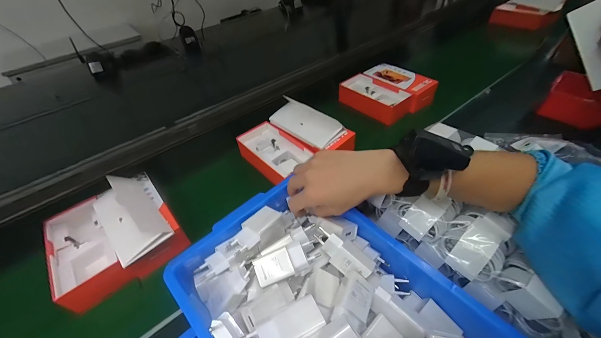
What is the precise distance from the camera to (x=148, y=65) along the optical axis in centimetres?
104.2

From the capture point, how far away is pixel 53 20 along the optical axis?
88.3 cm

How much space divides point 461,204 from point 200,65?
108.2 centimetres

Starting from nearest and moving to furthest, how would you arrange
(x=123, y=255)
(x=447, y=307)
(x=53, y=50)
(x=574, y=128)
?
1. (x=447, y=307)
2. (x=123, y=255)
3. (x=574, y=128)
4. (x=53, y=50)

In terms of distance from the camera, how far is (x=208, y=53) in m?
1.073

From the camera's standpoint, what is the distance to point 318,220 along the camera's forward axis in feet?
1.228

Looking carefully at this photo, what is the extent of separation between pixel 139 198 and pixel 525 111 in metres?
0.877

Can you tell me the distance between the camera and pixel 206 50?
3.501 ft

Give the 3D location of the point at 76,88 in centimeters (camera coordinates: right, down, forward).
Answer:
(-82.3, -29.5, 95.6)

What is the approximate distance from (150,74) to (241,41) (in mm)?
392

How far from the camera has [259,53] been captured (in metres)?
1.010

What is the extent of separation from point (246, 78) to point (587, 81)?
1011 millimetres

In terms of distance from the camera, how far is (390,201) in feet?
1.237

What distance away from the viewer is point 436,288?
309mm

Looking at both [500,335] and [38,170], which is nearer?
[500,335]

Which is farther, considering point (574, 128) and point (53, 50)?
point (53, 50)

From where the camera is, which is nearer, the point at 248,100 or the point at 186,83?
the point at 248,100

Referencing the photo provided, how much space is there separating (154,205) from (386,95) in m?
0.585

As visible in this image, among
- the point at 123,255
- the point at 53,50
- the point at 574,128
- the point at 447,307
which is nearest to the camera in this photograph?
the point at 447,307

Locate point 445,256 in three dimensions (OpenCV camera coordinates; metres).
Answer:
(0.186, 0.112, 0.333)

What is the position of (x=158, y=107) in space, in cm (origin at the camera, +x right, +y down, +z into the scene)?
(-58.3, -25.4, 106.9)

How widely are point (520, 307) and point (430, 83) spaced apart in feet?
1.738

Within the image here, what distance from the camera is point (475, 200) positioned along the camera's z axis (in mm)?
352
